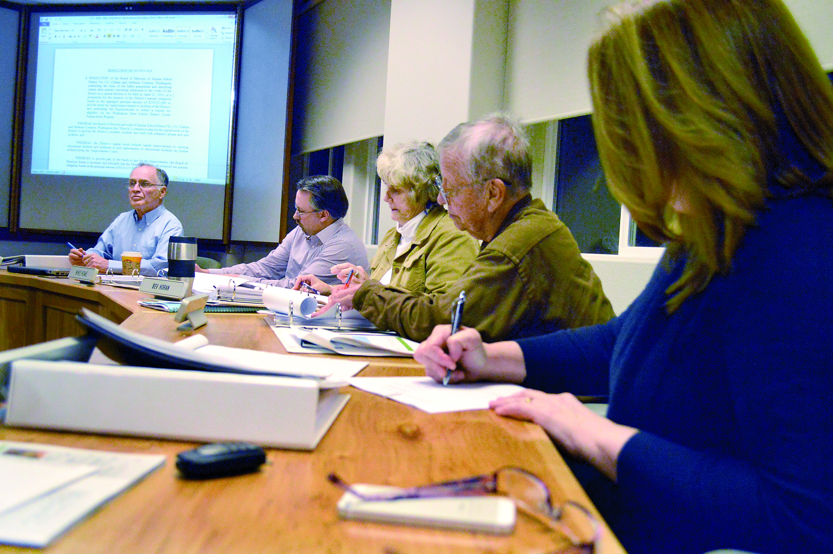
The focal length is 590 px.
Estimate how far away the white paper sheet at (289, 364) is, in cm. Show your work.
Endpoints: (194, 351), (359, 370)
Actual span ~ 28.5 cm
Span in pixels = sqrt((359 - 194)**2 + (370 - 351)**2) = 166 px
Distance from the camera = focal length * actual span / span in pixels = 590 * 28.5 / 166 = 101.3 cm
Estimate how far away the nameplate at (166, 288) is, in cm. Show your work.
Endpoints: (140, 284), (186, 292)
Actual span ~ 16.0 cm
Span in pixels = sqrt((186 - 140)**2 + (292 - 284)**2) = 47 px
Distance from the camera = focal length * actual span / span in pixels = 590 * 16.0 / 47 = 200.9 cm
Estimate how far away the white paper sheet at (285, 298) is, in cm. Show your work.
Endpoints: (261, 297), (316, 307)
Actual span ~ 15.4 cm
Span in pixels = sqrt((316 - 261)**2 + (307 - 297)**2) = 56 px
Distance from the camera = focal length * actual span / span in pixels = 590 * 15.4 / 56 = 162.2 cm
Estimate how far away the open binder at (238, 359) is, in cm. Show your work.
Endpoints: (76, 317), (357, 372)
Actual span ~ 31.4 cm
Span in pixels = sqrt((357 - 76)**2 + (372 - 317)**2) = 286 px
Distance from the camera = focal length * actual span / span in pixels = 590 * 31.4 / 286 = 64.8 cm
